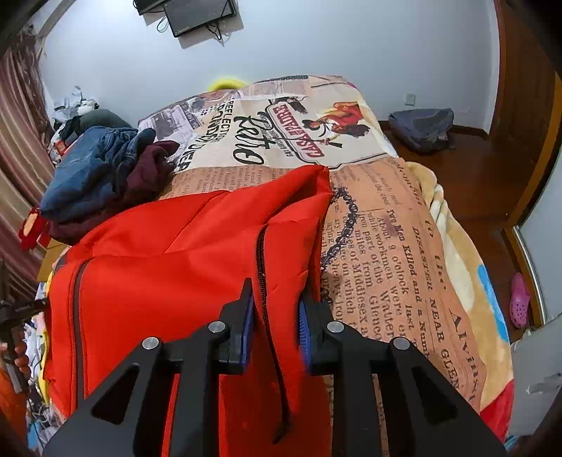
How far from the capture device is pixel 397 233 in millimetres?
173

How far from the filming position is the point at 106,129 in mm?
361

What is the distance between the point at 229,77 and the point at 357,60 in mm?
820

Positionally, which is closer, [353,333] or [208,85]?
[353,333]

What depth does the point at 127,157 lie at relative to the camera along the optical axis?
0.999ft

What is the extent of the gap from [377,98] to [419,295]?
1517 mm

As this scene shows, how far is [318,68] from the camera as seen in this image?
1.04 meters

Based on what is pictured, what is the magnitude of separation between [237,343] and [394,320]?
0.11 metres

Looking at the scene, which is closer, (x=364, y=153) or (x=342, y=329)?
(x=342, y=329)

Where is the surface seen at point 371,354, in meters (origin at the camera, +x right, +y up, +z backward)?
(0.034, -0.043, -0.062)

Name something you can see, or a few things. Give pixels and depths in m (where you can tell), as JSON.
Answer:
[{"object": "black zipper", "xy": [262, 260]}, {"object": "red jacket", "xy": [183, 246]}, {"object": "bed", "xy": [386, 225], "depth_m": 0.183}]

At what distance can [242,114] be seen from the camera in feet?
1.71

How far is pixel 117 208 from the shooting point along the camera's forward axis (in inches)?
11.64

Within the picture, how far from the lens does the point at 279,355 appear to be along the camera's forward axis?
0.09m

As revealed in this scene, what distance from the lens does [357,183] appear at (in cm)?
25.5

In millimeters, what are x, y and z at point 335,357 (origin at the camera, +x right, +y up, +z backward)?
(22, -44, -65)

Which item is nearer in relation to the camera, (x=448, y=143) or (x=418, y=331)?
(x=418, y=331)

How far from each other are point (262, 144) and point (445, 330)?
411 millimetres
